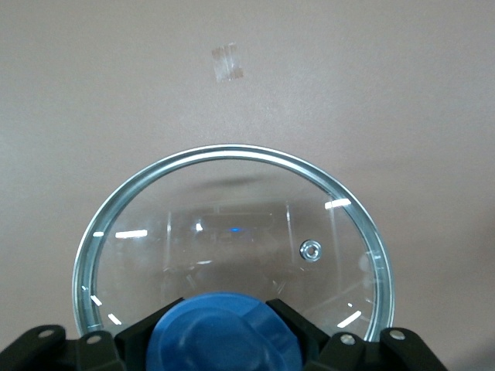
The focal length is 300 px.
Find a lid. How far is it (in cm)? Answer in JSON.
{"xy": [244, 219], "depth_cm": 26.5}
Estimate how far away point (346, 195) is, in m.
0.171
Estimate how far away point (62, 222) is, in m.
0.273
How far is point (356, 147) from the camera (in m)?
0.263
